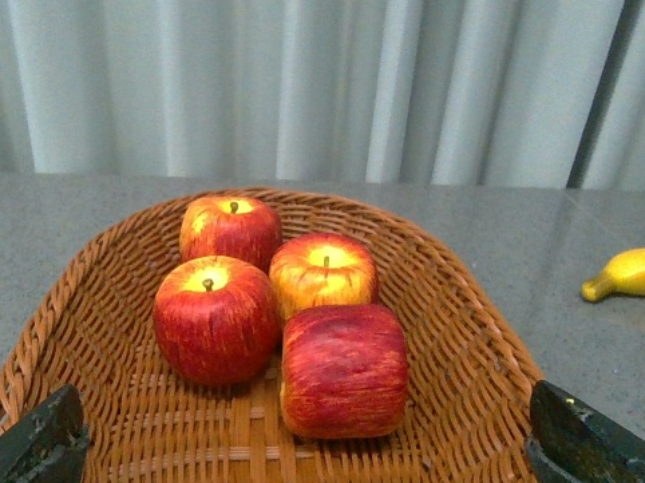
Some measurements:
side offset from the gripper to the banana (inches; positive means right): 11.7
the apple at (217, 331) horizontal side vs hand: left
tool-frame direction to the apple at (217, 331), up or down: down
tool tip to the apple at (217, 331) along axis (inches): 5.7
